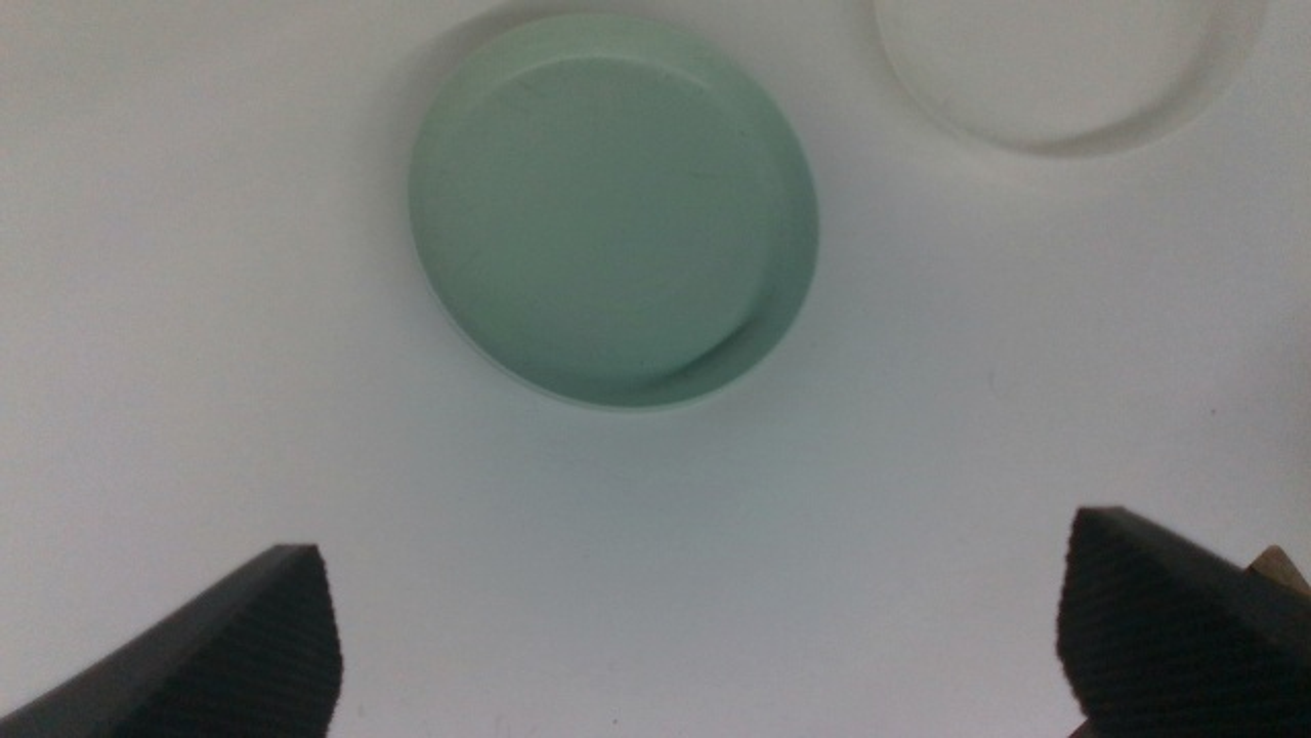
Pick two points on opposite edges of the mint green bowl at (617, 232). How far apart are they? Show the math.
Real size ~ 19.0 cm
Edge pixels: (410, 211), (816, 211)
Size in the image = 816 - 410 = 406 px
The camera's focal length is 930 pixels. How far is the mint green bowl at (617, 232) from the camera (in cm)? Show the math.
Depth = focal length * real size / size in the image = 930 * 19.0 / 406 = 43.5 cm
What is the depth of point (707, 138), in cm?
45.7
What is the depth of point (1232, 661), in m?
0.09
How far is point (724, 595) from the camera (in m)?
0.40
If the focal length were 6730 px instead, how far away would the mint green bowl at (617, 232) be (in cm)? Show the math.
Depth = focal length * real size / size in the image = 6730 * 19.0 / 406 = 315.0 cm
